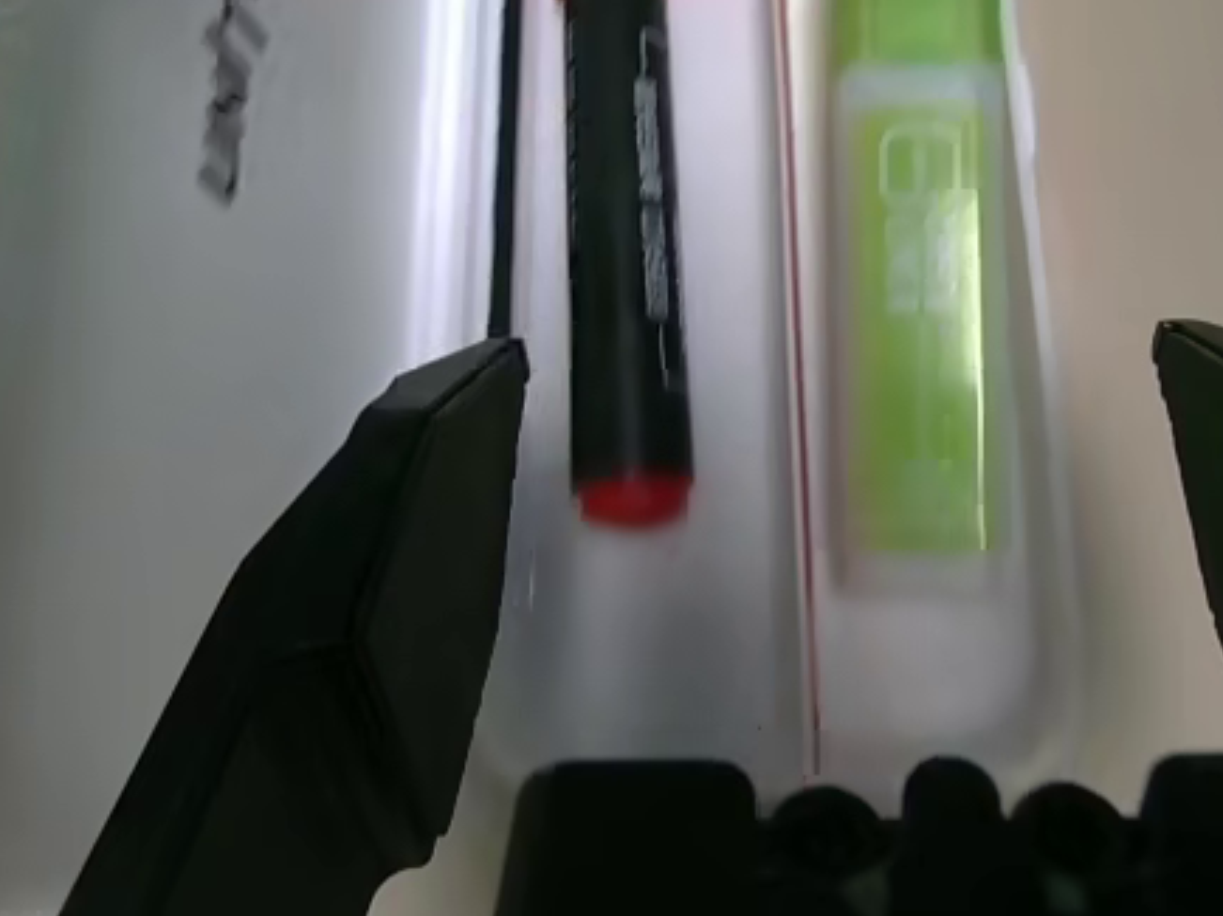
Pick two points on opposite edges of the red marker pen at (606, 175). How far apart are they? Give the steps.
True span ~ 1.6 cm
Opposite edges: (569, 177), (671, 174)
Span in pixels = sqrt((671 - 569)**2 + (177 - 174)**2) = 102 px
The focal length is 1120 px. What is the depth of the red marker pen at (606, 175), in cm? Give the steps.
Depth = focal length * true span / span in pixels = 1120 * 1.6 / 102 = 17.6 cm
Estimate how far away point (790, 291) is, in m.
0.179
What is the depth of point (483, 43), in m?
0.188
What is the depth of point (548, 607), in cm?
16.8
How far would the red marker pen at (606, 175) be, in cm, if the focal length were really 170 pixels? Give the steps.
Depth = focal length * true span / span in pixels = 170 * 1.6 / 102 = 2.7 cm
